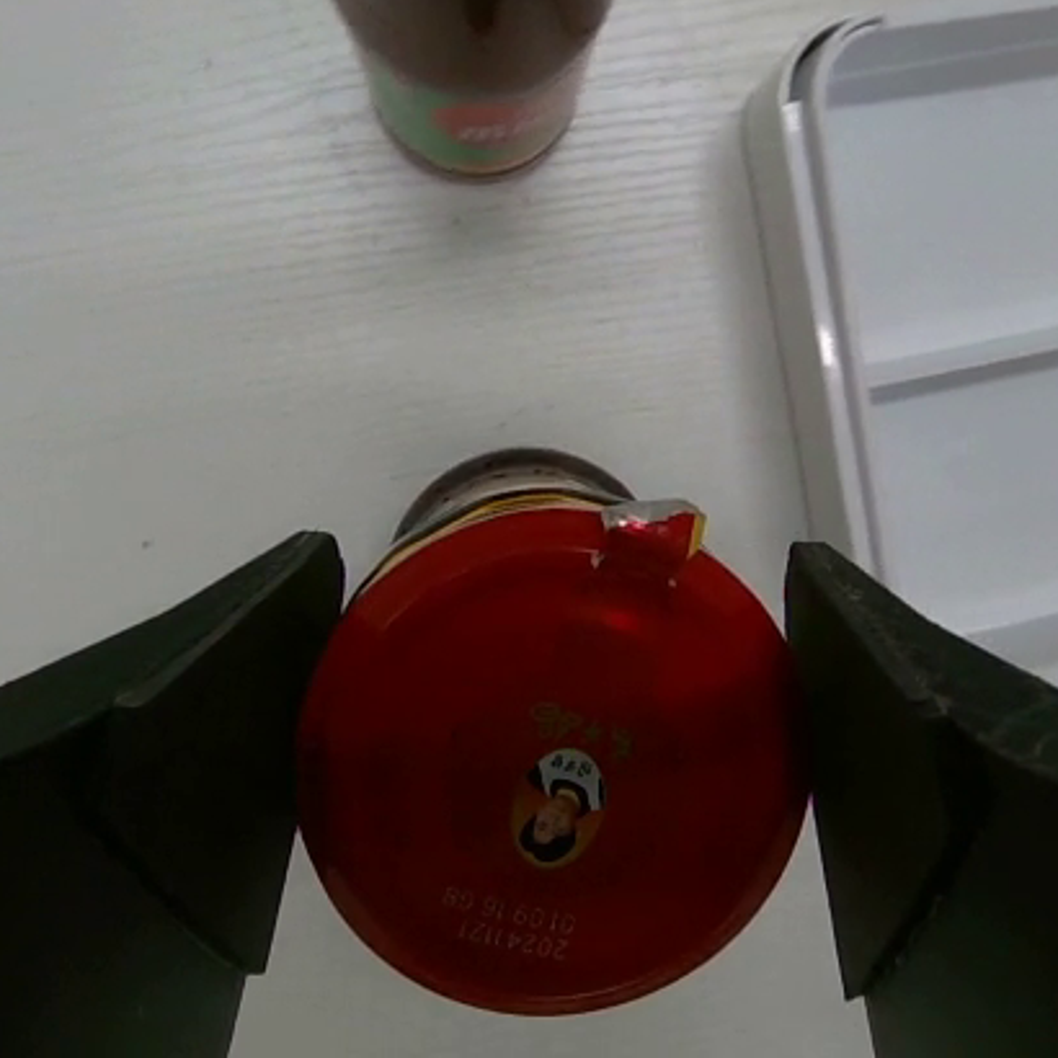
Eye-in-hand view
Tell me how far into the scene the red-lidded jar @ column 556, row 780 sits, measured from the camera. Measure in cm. 11.8 centimeters
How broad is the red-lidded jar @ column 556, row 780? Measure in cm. 6.1 centimeters
